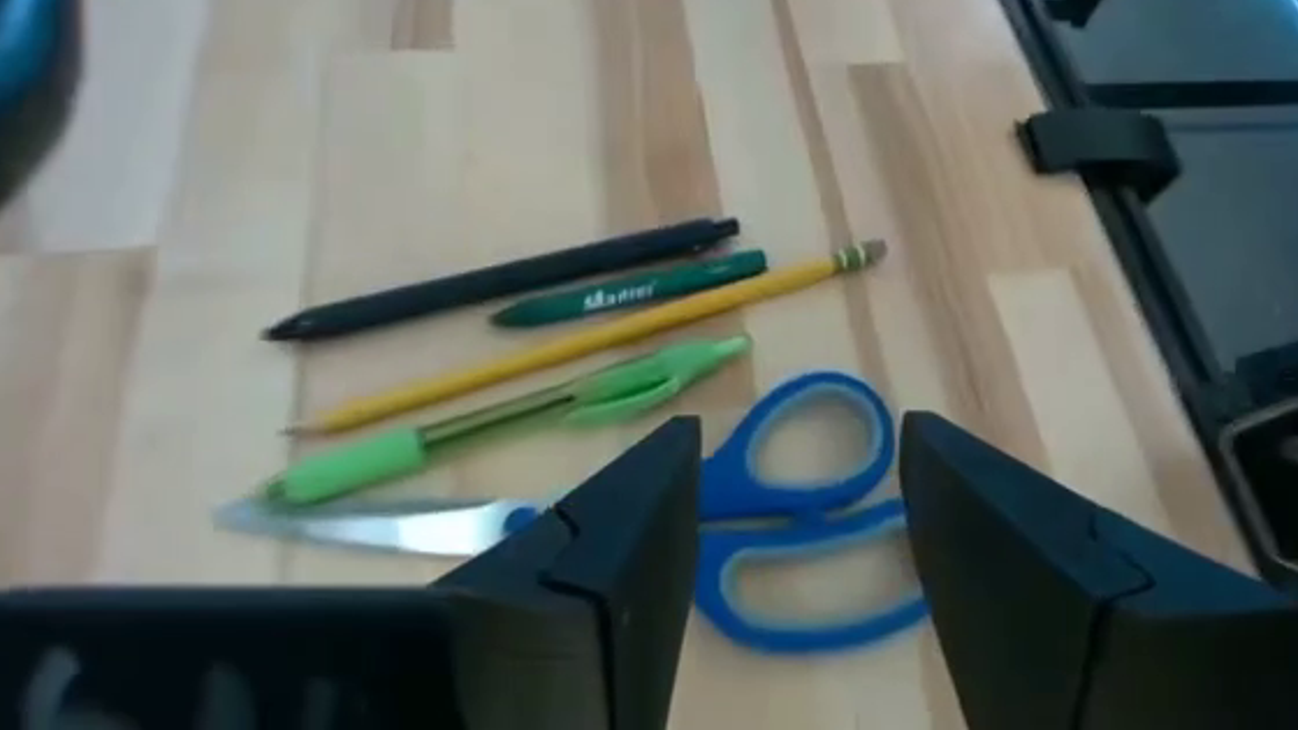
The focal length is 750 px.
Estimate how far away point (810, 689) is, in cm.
19.6
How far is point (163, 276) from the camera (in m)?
0.226
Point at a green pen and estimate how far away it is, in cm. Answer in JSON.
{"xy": [513, 413], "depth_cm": 21.7}
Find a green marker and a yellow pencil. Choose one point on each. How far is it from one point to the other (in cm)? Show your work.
Green marker: pixel (629, 297), depth ≈ 23.8 cm
Yellow pencil: pixel (596, 344), depth ≈ 23.1 cm
Offset in the image plane ≈ 1.7 cm
Depth offset = 23.8 - 23.1 = 0.7 cm
Straight-line distance = sqrt(offset in the image plane^2 + depth offset^2) = sqrt(1.7^2 + 0.7^2) = 1.8 cm
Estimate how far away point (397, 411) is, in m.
0.216
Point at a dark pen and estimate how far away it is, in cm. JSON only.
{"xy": [504, 281], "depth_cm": 23.5}
